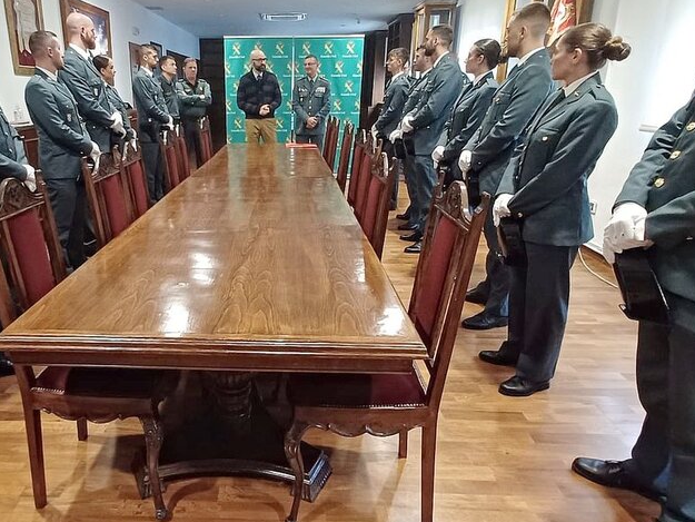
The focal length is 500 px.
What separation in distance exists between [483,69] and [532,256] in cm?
179

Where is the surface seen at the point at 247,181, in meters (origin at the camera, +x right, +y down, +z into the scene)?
(-0.61, -0.47, 2.90)

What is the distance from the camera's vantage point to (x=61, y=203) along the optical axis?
318cm

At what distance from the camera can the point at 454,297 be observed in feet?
4.38

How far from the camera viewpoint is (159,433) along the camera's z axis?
4.49 ft

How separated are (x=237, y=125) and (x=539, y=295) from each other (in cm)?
547

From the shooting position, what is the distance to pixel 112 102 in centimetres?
398

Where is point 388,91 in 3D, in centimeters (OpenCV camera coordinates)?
(38, -184, 560)

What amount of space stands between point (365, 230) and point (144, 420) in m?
1.35

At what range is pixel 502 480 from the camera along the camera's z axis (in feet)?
5.96

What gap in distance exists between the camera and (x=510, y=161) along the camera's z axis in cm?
244

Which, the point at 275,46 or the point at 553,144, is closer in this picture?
the point at 553,144

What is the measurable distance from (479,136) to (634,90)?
1.52 m

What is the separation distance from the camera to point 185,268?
146cm

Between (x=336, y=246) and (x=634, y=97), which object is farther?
(x=634, y=97)

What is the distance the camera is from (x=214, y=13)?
8529mm

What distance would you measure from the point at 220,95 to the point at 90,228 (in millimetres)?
9868

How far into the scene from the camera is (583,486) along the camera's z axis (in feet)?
6.02

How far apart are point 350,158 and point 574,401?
2242 mm

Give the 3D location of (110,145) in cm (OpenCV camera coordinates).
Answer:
(-199, -97, 388)

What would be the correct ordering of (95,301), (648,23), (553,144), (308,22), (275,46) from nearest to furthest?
(95,301) → (553,144) → (648,23) → (275,46) → (308,22)

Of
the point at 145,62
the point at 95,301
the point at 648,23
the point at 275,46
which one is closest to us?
the point at 95,301

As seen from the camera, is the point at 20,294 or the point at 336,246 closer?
the point at 20,294
